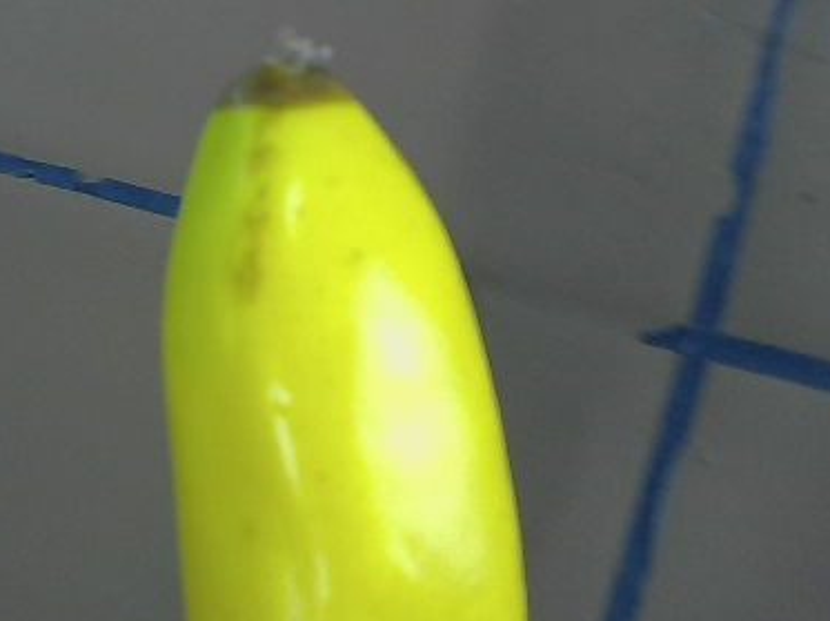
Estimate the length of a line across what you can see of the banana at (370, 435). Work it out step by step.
Real size ≈ 3.7 cm
Edges: (171, 453), (499, 425)
Apparent size = sqrt((499 - 171)^2 + (453 - 425)^2) = 329 px
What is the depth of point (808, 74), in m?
0.357
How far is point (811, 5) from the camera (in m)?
0.363
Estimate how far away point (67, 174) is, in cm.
47.7
